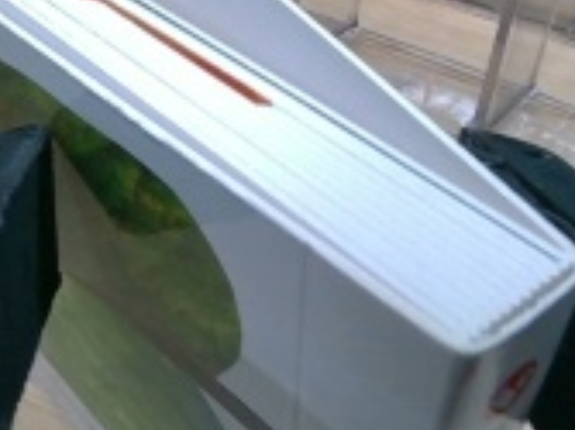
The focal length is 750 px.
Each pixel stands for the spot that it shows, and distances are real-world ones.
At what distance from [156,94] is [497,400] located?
51mm

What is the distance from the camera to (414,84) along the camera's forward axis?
0.306 m

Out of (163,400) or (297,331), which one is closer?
(297,331)

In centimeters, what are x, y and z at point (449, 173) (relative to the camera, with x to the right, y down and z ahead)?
(1.8, -0.5, 8.7)

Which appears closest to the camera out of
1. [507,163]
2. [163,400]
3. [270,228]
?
[270,228]

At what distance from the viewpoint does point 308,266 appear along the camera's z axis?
74mm

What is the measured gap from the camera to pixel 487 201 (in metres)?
0.083

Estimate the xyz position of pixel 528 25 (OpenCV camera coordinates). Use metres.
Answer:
(0.077, -0.062, 0.249)

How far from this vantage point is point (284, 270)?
0.077m

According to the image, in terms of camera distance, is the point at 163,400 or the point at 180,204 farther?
the point at 163,400

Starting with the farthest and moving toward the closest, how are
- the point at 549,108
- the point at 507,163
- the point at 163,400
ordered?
1. the point at 549,108
2. the point at 163,400
3. the point at 507,163

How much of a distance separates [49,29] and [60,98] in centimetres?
1.1

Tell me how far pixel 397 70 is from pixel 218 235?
244 mm

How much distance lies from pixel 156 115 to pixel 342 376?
0.118ft

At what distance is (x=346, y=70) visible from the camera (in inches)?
3.95

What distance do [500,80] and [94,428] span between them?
0.557ft

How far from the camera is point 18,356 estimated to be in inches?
3.32

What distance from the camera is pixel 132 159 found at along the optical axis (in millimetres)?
88

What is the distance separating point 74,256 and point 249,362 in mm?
47

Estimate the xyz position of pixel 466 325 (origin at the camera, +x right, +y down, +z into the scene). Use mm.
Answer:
(15, 9, 68)

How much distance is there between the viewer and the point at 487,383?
7.2 centimetres

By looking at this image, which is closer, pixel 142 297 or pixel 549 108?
pixel 142 297

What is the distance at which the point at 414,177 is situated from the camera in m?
0.085
